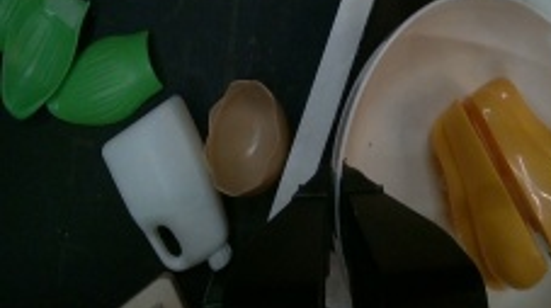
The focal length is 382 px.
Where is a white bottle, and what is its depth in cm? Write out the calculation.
Pixel: (170, 187)
Endpoints: (131, 213), (207, 176)
Size in pixels = √((207 − 131)² + (213 − 176)²) = 85 px
Real size ≈ 3.5 cm
Distance from the camera = focal length × real size ÷ size in pixels = 382 × 3.5 ÷ 85 = 15.7 cm
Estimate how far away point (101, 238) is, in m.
0.183
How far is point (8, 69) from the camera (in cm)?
16.7
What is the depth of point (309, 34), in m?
0.190
